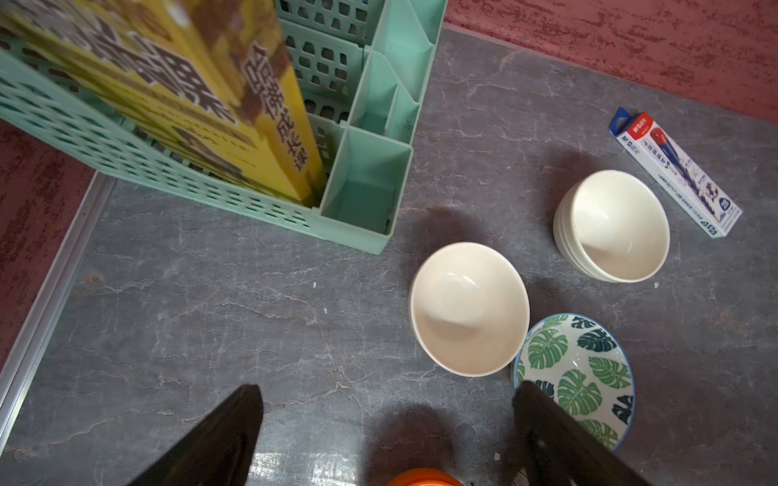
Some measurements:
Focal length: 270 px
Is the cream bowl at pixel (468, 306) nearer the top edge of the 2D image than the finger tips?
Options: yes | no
yes

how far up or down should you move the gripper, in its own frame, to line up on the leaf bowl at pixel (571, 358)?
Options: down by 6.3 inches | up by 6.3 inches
down by 6.3 inches

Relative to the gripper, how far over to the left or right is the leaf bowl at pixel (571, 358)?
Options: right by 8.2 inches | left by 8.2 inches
right by 8.2 inches

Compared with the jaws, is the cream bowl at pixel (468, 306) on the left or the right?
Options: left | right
right

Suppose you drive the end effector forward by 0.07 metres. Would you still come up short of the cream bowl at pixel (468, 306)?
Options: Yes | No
Yes

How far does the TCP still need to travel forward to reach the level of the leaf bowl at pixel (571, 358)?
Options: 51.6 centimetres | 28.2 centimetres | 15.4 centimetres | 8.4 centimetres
15.4 centimetres

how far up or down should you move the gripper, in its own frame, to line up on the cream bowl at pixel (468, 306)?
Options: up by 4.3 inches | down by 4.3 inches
down by 4.3 inches

